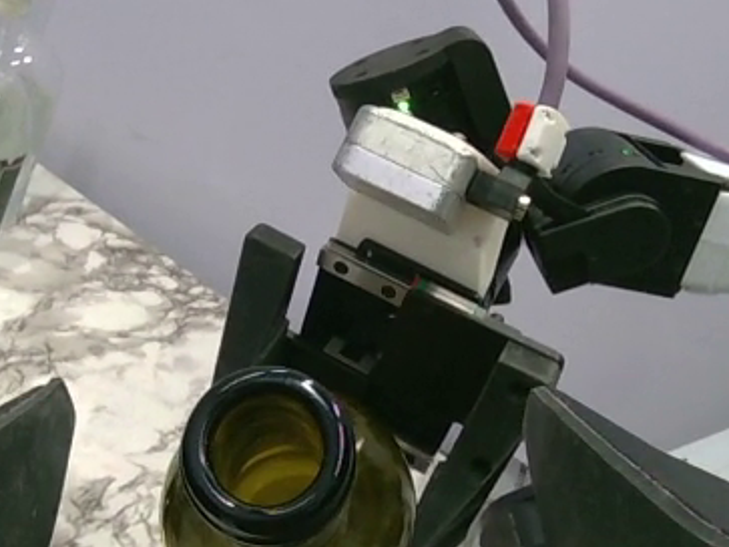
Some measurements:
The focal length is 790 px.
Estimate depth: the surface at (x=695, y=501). 0.091m
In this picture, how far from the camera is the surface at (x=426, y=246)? 0.290m
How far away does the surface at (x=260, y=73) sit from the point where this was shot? 0.781m
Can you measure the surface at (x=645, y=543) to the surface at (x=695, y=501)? 0.008m
